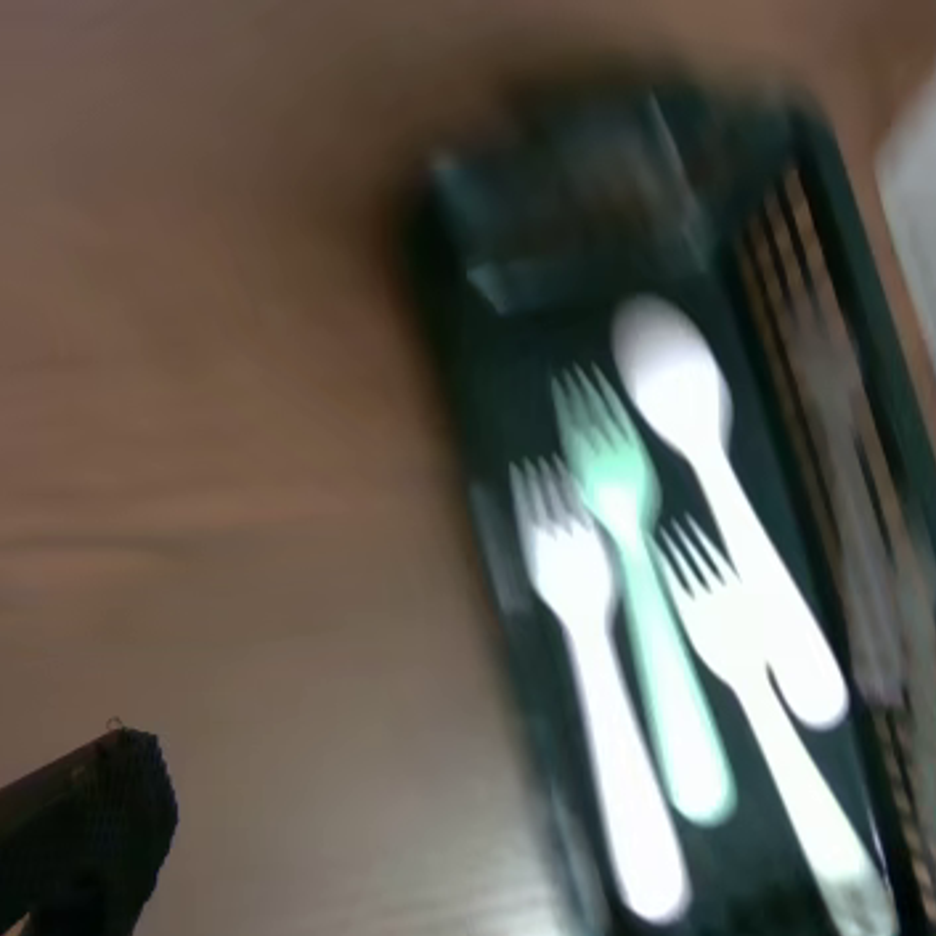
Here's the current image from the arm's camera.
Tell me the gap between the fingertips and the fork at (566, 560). 20.8 centimetres
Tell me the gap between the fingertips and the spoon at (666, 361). 23.5 centimetres
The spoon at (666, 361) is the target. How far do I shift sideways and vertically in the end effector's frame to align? right: 4.0 centimetres; down: 2.8 centimetres
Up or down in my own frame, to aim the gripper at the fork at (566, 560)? down
